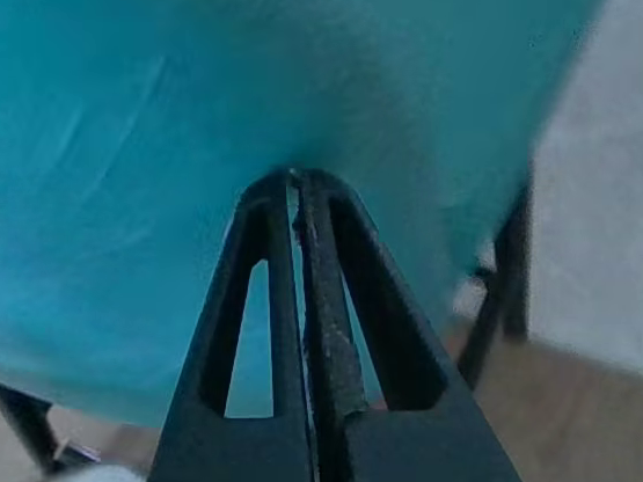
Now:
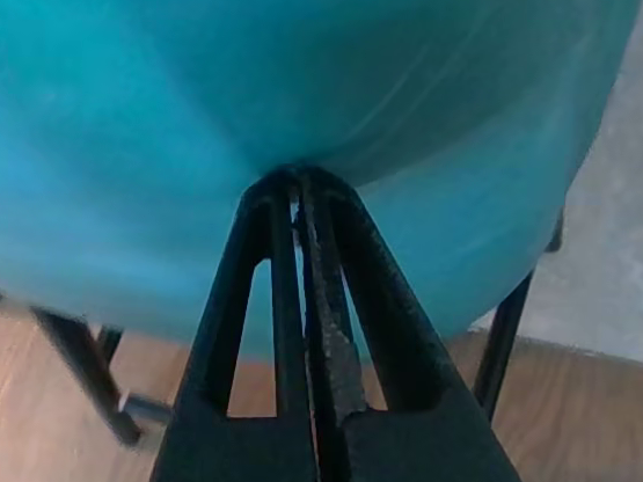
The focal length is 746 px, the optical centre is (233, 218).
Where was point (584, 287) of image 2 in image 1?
[608, 301]
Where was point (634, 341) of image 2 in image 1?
out of view
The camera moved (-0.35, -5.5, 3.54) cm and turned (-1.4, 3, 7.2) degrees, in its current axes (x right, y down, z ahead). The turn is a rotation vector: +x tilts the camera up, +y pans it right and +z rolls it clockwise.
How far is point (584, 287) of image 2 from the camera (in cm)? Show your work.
In image 1: (608, 301)
Lens distortion: small
Corrected for the turn = (608, 301) rotated by (1.4, -3, -7.2) degrees = (566, 237)
Disparity in y = 237 - 287 = -50 px
Pixels from centre = 237 - 218 = 19 px
Depth = (focal length · move down - pixels from centre · move ahead) / disparity = (746 · (-5.5) - 19 · 3.54) / (-50) = (-4103 - 67.26) / (-50) = -4170.26 / (-50) = 83.4 cm
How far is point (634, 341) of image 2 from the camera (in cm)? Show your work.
In image 1: out of view, so can't triangulate
Estimated depth ≈ 78.0 cm
